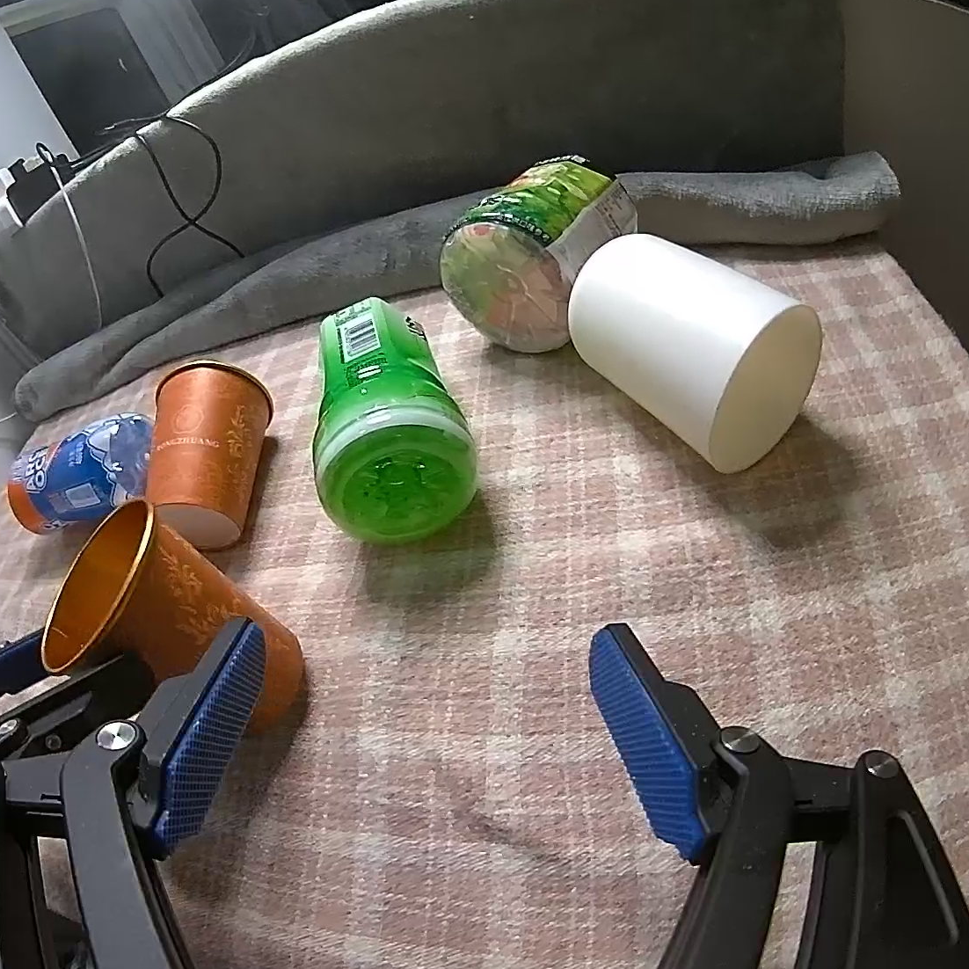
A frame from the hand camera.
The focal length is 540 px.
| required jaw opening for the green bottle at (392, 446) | 5.7 centimetres |
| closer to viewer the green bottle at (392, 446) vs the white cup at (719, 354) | the white cup |
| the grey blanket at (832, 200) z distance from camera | 22.5 centimetres |
